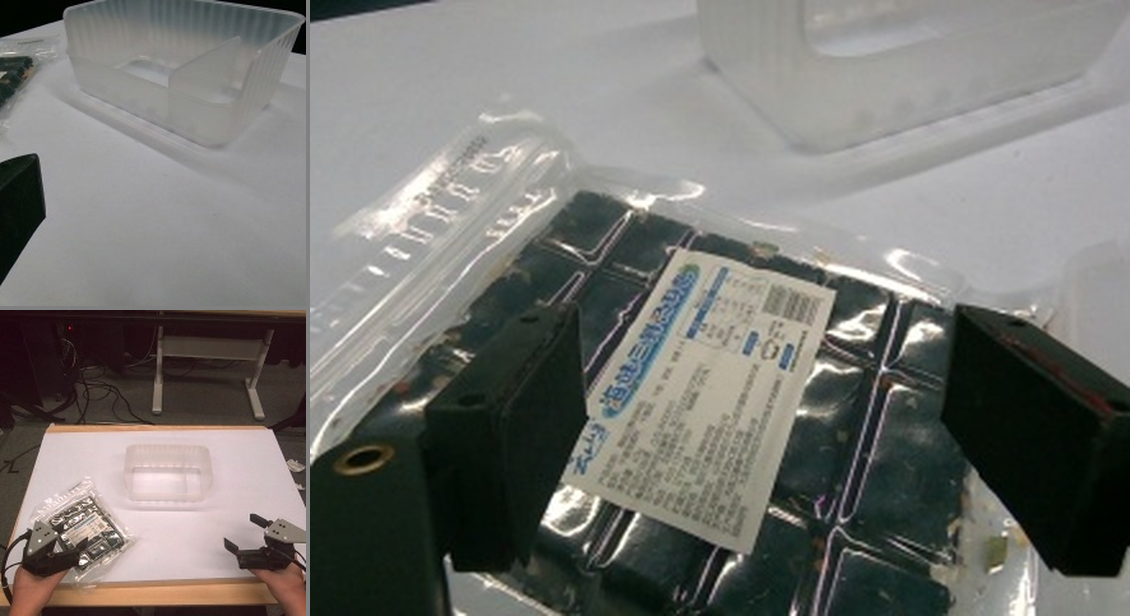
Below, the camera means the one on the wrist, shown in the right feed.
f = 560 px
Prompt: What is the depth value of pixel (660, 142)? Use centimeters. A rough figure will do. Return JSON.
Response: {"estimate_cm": 28}

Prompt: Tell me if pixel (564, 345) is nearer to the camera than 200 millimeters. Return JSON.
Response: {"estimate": true}

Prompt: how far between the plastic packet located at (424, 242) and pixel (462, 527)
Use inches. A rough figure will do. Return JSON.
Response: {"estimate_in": 8}

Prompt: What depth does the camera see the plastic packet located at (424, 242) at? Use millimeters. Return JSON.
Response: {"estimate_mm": 232}

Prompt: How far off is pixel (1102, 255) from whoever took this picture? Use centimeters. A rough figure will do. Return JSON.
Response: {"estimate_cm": 24}

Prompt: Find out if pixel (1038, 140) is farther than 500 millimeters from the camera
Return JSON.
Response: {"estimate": false}

